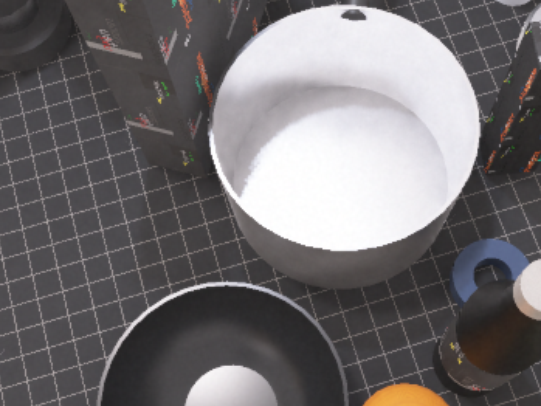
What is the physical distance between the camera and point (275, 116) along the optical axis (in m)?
0.704

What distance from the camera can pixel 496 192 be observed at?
0.668 m

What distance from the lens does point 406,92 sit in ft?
2.229

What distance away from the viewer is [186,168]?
2.233 ft

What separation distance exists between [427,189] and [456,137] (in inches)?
2.37

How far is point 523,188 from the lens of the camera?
668 millimetres

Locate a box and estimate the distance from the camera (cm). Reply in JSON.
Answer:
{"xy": [160, 3], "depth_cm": 48.2}

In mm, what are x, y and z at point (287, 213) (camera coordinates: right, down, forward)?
(15, 9, 669)

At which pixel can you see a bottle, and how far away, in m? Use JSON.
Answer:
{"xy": [503, 329], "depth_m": 0.451}

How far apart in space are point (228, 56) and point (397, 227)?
0.203m

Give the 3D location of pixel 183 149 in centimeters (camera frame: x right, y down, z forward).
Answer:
(-7.1, -4.3, 64.3)

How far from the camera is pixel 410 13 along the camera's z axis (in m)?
0.740

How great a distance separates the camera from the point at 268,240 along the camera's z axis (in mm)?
578

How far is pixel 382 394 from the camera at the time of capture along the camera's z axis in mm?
557
